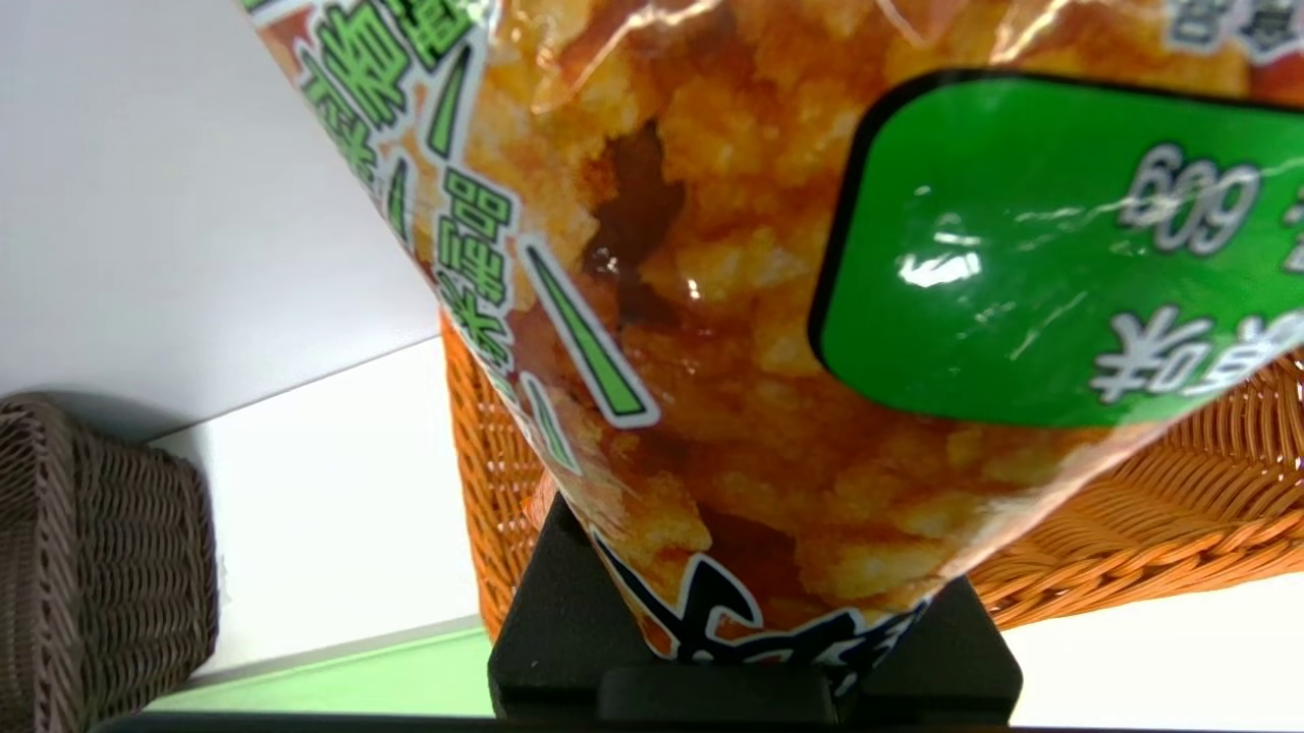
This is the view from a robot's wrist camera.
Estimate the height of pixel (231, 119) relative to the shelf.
approx. 192 mm

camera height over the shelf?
approx. 324 mm

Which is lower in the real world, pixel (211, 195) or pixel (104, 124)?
pixel (211, 195)

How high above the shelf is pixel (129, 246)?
approx. 162 mm

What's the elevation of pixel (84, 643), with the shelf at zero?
approx. 91 mm

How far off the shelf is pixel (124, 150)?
approx. 200 mm

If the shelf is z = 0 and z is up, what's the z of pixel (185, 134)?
approx. 195 mm

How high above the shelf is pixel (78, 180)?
approx. 197 mm

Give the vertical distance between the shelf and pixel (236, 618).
approx. 0 mm

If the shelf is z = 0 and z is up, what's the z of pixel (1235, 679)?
approx. 0 mm

